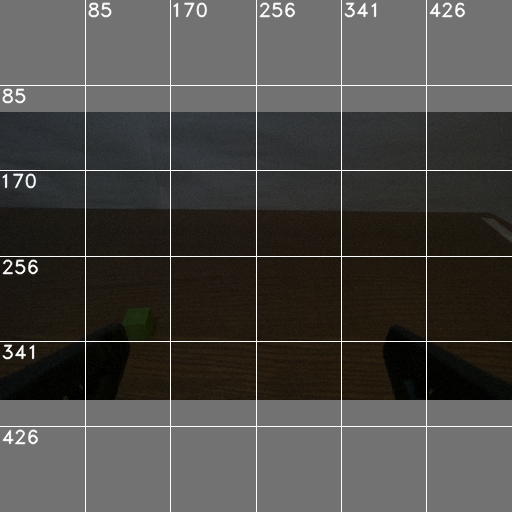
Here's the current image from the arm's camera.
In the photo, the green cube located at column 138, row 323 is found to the left of the gripper.
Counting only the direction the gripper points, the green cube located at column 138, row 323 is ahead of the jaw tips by 128 mm.
